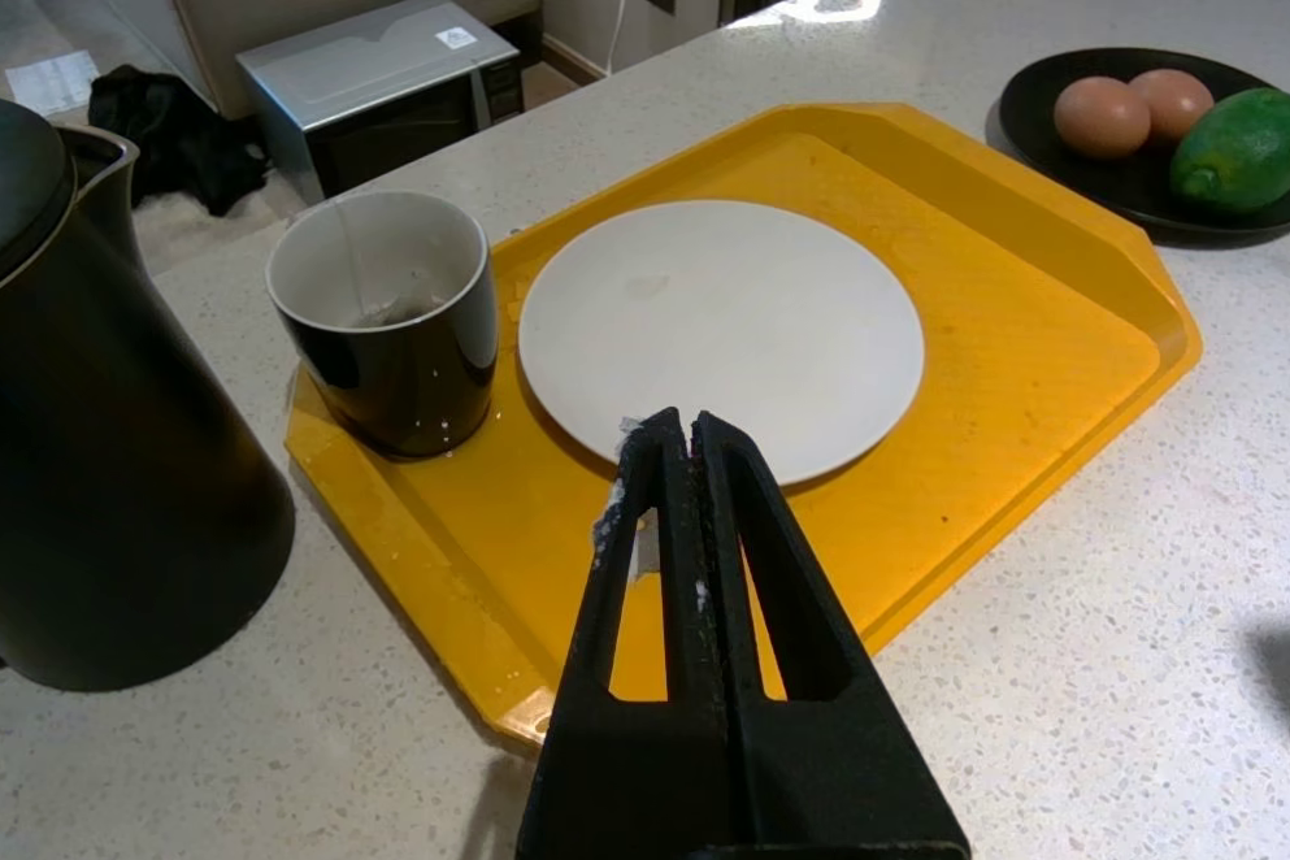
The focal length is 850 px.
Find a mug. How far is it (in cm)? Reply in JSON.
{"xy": [379, 264], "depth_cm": 38.1}
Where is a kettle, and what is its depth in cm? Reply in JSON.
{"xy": [21, 459], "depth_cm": 25.1}
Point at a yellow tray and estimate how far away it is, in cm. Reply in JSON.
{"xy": [1060, 329], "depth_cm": 45.4}
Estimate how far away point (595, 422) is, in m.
0.399
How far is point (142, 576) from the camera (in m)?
0.307
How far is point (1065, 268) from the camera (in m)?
0.473
